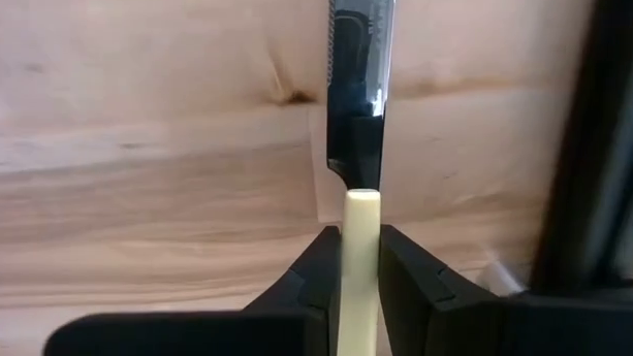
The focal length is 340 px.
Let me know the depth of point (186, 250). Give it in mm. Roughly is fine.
Approximately 130mm.
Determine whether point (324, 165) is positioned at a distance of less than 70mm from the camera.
No
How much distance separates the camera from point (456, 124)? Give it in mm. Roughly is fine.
111mm.
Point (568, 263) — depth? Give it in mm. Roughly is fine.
Roughly 121mm.
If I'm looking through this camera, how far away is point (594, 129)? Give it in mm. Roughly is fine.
Around 106mm.
